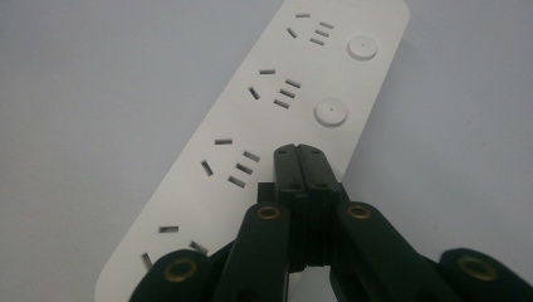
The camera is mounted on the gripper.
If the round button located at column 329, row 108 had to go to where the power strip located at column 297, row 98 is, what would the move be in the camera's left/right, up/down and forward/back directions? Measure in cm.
left 1.4 cm, up 0.5 cm, forward 0.4 cm
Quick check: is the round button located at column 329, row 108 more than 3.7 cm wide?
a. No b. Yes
a
